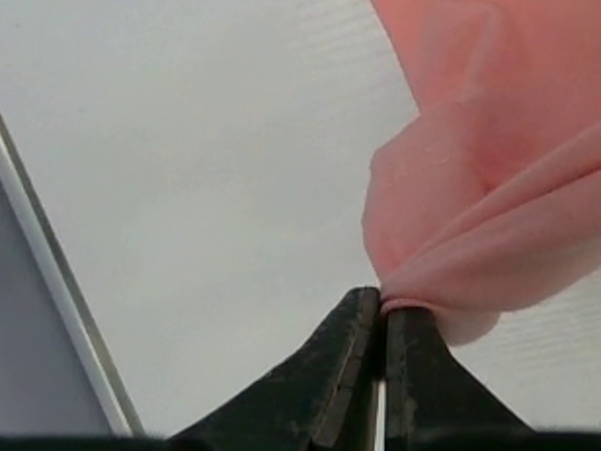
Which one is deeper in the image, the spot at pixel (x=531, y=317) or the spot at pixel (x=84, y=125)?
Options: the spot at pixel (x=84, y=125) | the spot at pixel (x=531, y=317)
the spot at pixel (x=84, y=125)
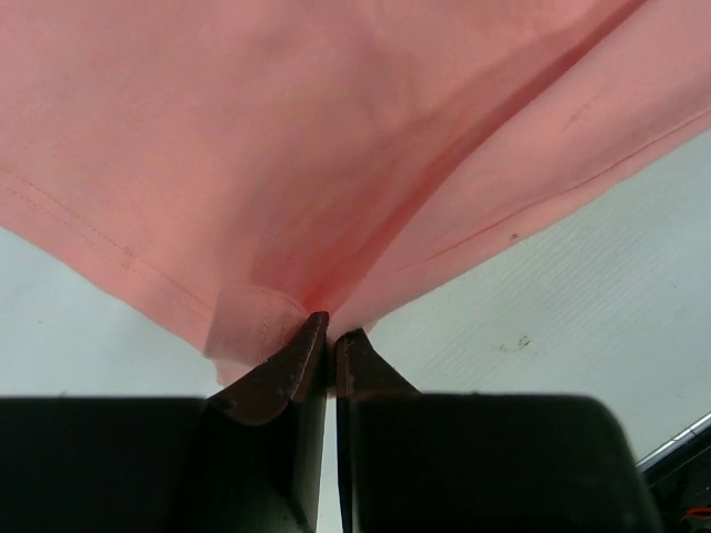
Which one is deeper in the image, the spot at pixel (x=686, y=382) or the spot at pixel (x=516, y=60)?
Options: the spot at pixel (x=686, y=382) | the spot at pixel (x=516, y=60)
the spot at pixel (x=686, y=382)
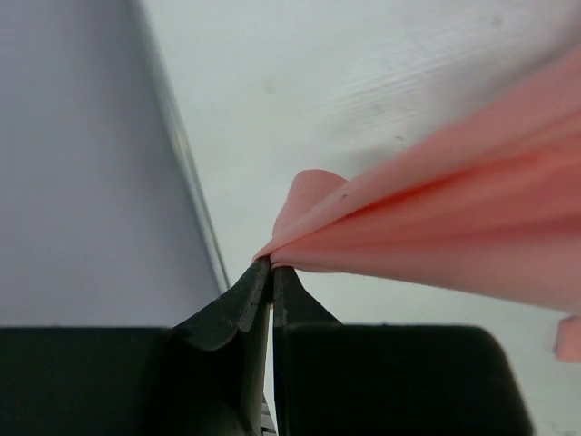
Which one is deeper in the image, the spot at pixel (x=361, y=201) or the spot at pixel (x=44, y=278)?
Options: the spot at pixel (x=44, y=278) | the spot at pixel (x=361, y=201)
the spot at pixel (x=44, y=278)
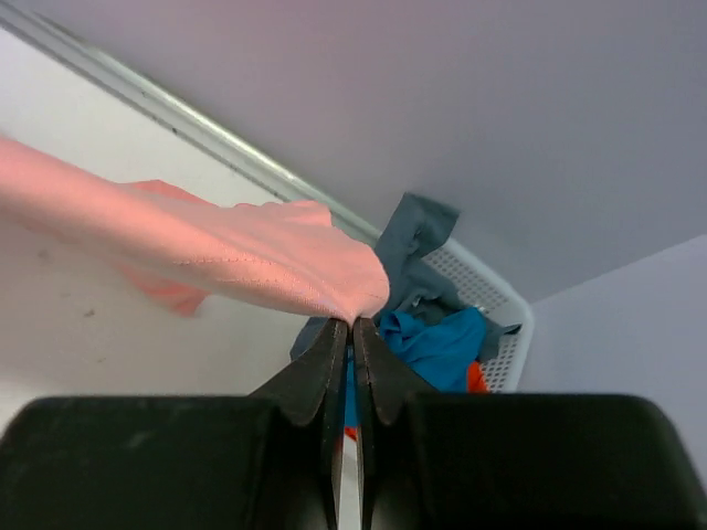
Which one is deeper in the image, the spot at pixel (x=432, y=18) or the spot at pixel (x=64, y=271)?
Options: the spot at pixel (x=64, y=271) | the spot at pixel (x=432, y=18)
the spot at pixel (x=64, y=271)
